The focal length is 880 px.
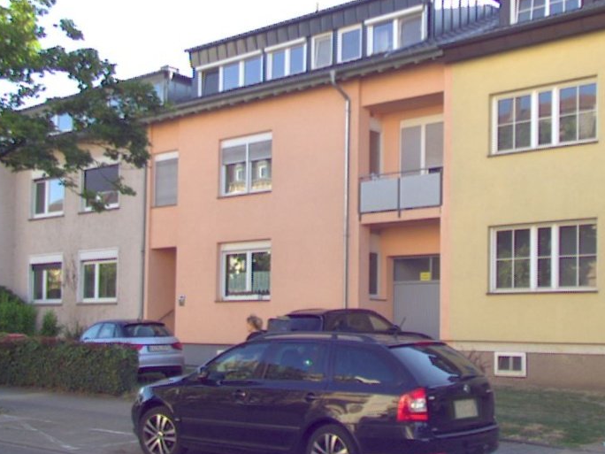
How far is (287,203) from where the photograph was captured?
24316 mm

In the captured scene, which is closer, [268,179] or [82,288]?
[268,179]

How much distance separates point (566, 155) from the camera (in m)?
19.1

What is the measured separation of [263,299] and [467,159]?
7250 mm

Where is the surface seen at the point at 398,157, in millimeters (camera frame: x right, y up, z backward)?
(2524, 1747, -23448)

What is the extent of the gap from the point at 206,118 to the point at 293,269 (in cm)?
582

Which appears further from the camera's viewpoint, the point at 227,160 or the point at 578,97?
the point at 227,160

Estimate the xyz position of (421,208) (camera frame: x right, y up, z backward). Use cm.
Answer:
(289, 42, -2151)

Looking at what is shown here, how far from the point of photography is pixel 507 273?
2222cm

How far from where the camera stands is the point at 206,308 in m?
26.1

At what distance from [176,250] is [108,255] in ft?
12.2

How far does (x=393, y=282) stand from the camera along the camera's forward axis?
23.5m

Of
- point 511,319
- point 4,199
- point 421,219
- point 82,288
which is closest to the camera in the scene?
point 511,319

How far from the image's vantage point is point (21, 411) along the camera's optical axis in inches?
592

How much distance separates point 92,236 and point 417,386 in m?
24.0

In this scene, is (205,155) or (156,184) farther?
(156,184)

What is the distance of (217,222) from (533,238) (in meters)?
10.1

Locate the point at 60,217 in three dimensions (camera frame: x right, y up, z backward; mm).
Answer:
(-8628, 314, -31639)

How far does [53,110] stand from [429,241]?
11.3 meters

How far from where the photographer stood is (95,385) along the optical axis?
17.5 meters

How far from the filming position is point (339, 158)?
23.3m

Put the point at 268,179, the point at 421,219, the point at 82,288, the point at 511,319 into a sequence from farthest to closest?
the point at 82,288, the point at 268,179, the point at 421,219, the point at 511,319

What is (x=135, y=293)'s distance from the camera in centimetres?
2853
